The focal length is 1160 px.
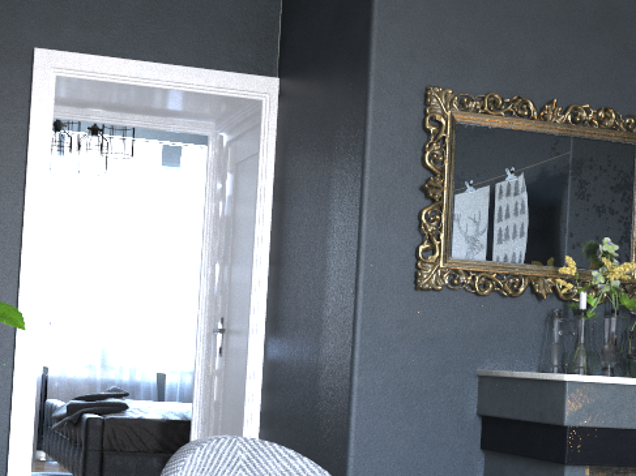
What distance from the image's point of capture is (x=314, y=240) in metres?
4.83

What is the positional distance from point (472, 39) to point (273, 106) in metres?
1.18

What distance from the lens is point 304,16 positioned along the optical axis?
17.1 ft

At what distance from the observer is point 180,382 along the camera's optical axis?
32.1 feet

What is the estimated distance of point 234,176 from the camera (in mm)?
6160

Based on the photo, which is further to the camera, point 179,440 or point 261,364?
point 179,440

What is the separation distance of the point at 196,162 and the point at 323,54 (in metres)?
5.20

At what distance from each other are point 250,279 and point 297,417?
110 centimetres

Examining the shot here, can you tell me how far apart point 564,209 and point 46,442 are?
5.08 m

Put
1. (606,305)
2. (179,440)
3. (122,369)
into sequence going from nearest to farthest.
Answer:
(606,305) → (179,440) → (122,369)

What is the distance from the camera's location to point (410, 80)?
4479 mm

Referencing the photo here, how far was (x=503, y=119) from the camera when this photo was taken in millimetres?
4566

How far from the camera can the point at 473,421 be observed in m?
4.46

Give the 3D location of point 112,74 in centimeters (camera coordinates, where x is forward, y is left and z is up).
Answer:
(520, 92, 73)

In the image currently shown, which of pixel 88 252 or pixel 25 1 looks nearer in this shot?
pixel 25 1

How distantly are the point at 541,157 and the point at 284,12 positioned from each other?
153cm

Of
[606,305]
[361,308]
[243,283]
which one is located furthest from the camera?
[243,283]

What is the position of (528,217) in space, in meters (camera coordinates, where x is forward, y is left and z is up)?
(4.58, -0.80, 0.08)

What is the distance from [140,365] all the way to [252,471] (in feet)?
25.4

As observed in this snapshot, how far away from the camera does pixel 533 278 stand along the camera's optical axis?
179 inches

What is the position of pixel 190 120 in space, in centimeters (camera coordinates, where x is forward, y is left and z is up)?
(629, 69, 63)

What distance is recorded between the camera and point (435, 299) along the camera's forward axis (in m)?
4.44

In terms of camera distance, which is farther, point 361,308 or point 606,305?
point 606,305
